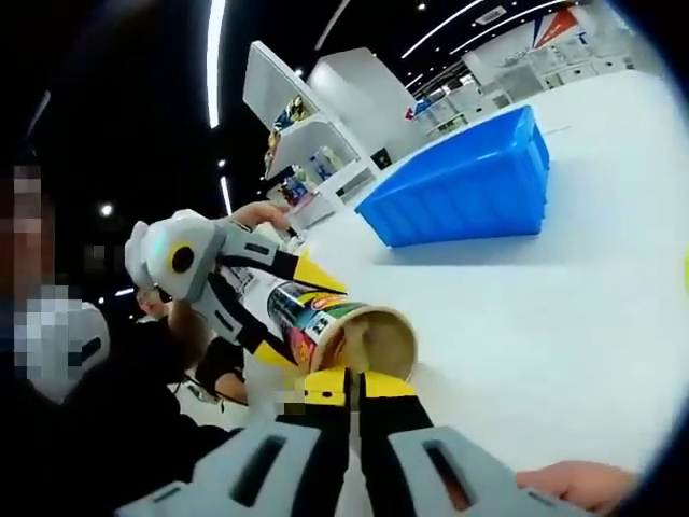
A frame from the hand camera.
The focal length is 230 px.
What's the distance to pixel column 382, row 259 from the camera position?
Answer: 0.309 m
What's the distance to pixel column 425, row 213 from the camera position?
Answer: 0.218 m
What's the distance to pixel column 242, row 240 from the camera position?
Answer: 0.193 m
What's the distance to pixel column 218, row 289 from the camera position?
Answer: 0.191 m
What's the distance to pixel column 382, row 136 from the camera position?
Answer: 2.693 m
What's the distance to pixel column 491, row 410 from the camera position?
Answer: 0.077 m
